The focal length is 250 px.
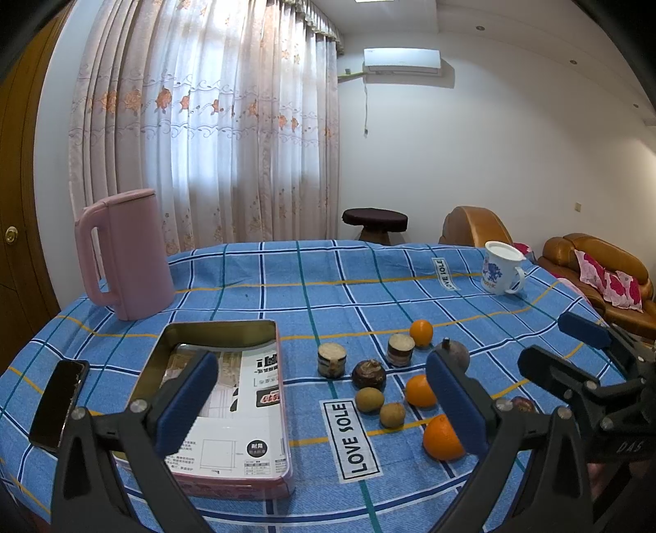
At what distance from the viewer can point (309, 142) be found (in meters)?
1.96

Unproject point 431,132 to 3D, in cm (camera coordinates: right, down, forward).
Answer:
(112.1, -150.5, 204.4)

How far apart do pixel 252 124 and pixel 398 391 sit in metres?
1.52

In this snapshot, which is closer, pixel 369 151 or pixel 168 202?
pixel 168 202

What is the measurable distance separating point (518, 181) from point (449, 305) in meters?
2.56

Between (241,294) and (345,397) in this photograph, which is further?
(241,294)

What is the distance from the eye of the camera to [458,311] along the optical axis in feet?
1.31

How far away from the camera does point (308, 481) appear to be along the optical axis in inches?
6.28

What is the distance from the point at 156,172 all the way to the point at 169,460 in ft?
3.59

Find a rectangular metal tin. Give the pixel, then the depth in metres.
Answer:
(230,334), 0.300 metres

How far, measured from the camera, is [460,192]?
217.3 cm

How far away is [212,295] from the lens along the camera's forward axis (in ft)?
1.45

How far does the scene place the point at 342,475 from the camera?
16.4cm

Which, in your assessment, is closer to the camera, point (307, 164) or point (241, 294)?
point (241, 294)

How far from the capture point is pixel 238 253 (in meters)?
0.50

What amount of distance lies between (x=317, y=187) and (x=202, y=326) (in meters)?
2.08

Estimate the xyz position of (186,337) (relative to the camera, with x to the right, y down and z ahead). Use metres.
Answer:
(-0.178, 0.076, 0.293)

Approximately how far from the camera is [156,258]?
1.213 feet
